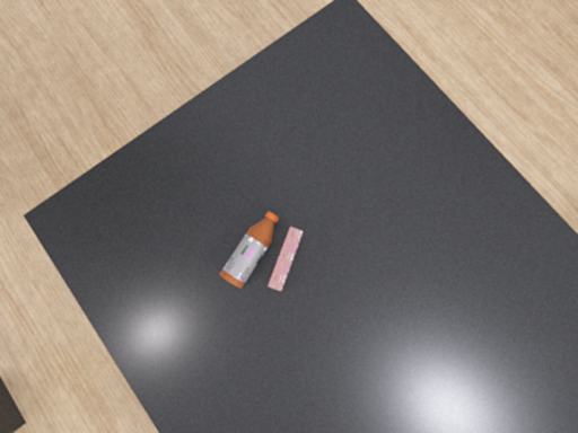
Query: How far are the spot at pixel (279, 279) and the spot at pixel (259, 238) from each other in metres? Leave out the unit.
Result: 0.104
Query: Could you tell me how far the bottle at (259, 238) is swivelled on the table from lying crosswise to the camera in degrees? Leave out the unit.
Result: 57
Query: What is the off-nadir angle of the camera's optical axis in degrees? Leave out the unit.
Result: 10
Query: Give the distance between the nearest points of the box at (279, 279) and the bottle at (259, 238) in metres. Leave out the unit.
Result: 0.033
